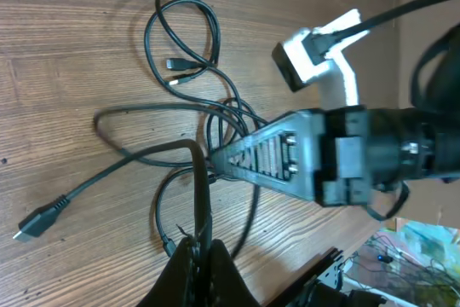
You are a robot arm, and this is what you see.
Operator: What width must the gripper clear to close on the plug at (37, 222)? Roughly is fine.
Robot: About 2 centimeters.
